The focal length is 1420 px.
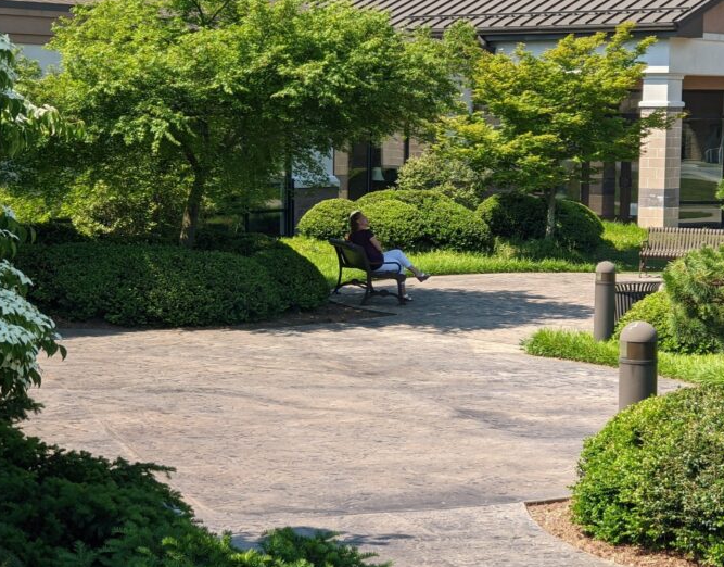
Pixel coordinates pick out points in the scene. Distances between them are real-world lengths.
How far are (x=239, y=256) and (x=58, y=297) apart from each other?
240 cm

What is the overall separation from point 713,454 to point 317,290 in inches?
419

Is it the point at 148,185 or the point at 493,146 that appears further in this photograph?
the point at 493,146

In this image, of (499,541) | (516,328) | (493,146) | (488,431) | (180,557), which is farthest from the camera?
(493,146)

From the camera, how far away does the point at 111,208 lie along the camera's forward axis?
20083 millimetres

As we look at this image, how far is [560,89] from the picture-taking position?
2471 centimetres

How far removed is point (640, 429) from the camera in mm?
8931

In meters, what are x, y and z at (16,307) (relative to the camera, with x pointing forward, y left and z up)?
(6.61, 1.62, -0.11)

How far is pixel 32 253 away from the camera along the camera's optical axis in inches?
698

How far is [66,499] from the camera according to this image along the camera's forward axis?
272 inches

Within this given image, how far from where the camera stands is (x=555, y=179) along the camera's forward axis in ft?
82.1

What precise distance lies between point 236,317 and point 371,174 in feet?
46.3

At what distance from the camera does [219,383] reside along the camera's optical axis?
13.5 metres

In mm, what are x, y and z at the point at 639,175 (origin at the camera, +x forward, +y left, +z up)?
(28883, -5661, 2202)

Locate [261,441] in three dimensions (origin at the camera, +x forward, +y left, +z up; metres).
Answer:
(11.08, 0.79, -1.23)

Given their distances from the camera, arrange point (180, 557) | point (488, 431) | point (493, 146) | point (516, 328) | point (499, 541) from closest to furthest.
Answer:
1. point (180, 557)
2. point (499, 541)
3. point (488, 431)
4. point (516, 328)
5. point (493, 146)

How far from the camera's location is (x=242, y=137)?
60.9 feet

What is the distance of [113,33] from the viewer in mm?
18384

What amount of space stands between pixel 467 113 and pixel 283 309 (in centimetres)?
840

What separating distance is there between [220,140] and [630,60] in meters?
9.87

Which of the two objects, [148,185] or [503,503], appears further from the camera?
[148,185]

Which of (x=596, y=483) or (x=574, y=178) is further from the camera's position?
(x=574, y=178)

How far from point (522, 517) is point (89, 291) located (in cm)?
918
